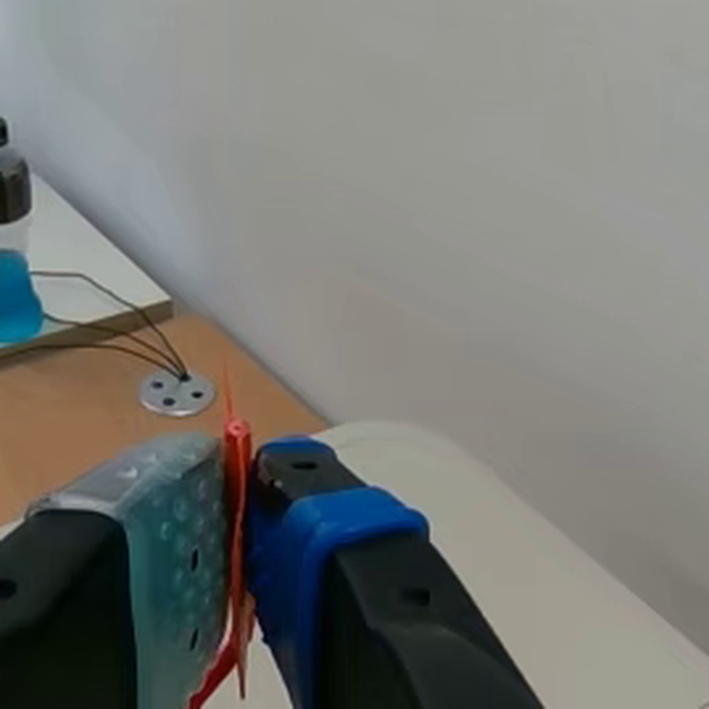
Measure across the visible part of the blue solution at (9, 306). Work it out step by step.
Real size: about 9.2 cm
Endpoints: (9, 251), (9, 341)
Apparent size = 341 - 251 = 90 px
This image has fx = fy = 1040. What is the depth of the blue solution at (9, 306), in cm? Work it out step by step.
Depth = focal length * real size / apparent size = 1040 * 9.2 / 90 = 106.3 cm
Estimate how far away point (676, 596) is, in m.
0.721
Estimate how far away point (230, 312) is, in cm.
109.7
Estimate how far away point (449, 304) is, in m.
0.813
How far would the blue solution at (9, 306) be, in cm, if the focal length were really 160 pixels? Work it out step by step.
Depth = focal length * real size / apparent size = 160 * 9.2 / 90 = 16.4 cm
